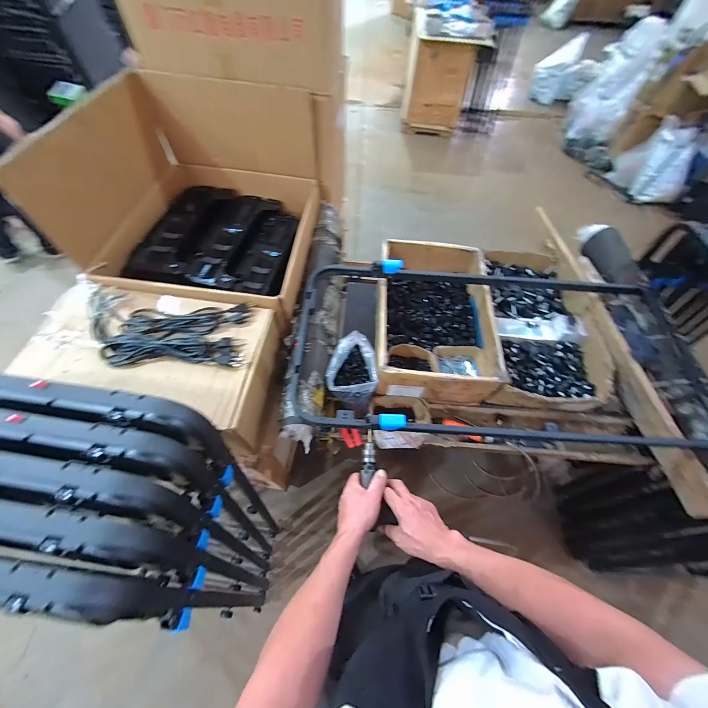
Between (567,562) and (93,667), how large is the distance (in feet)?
6.316

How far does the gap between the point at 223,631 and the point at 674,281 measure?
91.23 inches

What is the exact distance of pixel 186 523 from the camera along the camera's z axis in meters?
0.566

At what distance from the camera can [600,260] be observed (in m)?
1.145

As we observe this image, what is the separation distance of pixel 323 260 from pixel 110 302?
1.989 feet

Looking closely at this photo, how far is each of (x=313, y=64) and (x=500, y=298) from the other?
927mm

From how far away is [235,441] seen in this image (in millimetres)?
686

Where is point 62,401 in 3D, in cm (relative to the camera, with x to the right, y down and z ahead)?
(-50.6, 8.2, 52.4)

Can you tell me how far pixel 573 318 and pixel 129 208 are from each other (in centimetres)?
146.3

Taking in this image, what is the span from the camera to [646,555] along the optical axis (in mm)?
1288

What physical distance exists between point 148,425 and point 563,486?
1.743 m

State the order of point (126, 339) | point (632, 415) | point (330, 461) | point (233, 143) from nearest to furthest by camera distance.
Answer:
point (126, 339) → point (632, 415) → point (233, 143) → point (330, 461)

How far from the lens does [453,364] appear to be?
98.6 cm

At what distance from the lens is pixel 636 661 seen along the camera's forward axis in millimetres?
328

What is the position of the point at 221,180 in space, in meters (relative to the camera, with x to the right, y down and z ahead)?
(-0.491, -0.641, 1.118)

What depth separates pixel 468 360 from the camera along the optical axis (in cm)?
101.8

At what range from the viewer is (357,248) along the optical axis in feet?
7.464

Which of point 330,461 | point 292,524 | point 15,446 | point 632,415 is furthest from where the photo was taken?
point 330,461

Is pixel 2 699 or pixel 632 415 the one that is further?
pixel 2 699

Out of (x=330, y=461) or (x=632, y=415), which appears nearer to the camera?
(x=632, y=415)

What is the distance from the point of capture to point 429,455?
1.486 m

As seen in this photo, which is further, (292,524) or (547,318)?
(292,524)

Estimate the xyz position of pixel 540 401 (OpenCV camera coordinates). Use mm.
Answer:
(521, 131, 845)
